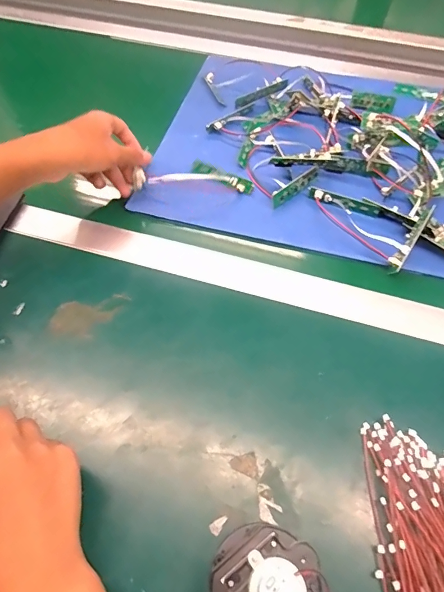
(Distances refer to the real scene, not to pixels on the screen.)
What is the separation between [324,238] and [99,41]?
1.791 feet

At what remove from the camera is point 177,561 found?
304mm

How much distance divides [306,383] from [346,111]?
0.380 metres

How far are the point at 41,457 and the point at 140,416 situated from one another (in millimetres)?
105

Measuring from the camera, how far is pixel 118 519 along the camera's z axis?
0.318 metres

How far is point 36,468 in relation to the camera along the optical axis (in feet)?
0.835

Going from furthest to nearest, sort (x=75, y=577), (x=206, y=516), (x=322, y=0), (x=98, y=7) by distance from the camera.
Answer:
1. (x=322, y=0)
2. (x=98, y=7)
3. (x=206, y=516)
4. (x=75, y=577)

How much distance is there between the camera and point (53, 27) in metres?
0.674

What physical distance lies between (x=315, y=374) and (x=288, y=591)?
0.180 metres

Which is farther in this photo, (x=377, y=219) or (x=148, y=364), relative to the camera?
(x=377, y=219)

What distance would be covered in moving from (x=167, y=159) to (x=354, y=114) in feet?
0.853

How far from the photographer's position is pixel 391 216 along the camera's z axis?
0.462 metres

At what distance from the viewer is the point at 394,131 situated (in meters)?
0.500

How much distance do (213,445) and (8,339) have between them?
218mm

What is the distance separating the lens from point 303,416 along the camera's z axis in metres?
0.357

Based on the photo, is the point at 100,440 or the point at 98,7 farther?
the point at 98,7

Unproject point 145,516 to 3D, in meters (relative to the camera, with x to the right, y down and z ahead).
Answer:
(-0.058, 0.169, 0.319)

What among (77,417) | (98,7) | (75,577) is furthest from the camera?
(98,7)

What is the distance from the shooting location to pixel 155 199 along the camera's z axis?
18.69 inches

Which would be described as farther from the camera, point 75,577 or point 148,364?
point 148,364

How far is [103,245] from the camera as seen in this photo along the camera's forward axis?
1.608ft

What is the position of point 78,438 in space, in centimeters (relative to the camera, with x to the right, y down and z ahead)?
(-11.9, 11.8, 34.4)

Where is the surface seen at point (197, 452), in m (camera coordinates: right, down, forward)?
(-0.020, 0.129, 0.342)
